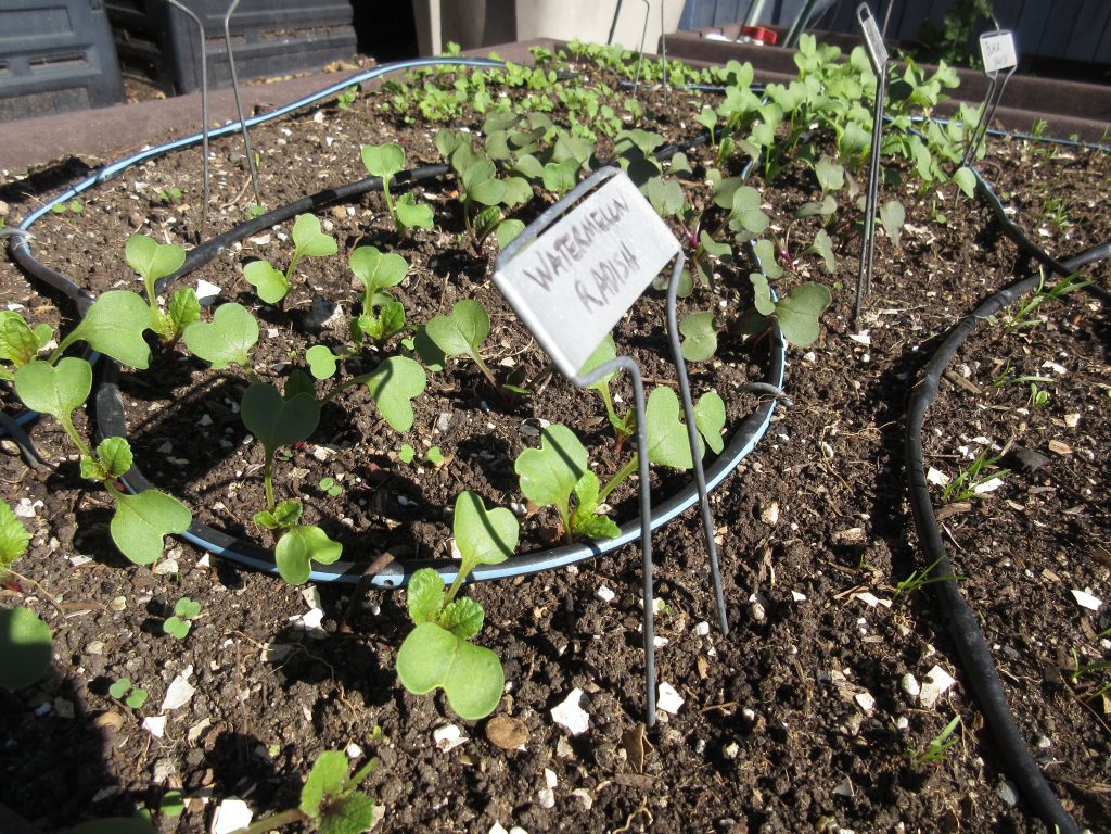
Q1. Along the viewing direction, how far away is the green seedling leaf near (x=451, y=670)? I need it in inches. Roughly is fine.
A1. 14in

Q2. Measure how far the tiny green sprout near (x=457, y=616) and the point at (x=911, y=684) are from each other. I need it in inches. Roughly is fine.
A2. 8in

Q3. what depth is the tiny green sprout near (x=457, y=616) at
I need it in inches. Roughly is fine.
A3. 15in

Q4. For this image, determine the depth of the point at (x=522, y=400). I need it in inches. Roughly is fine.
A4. 21in

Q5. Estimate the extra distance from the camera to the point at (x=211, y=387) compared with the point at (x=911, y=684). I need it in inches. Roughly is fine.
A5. 4in

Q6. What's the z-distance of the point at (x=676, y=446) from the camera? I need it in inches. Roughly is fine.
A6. 18in

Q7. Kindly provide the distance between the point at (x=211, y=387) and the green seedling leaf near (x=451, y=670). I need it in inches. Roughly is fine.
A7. 9in

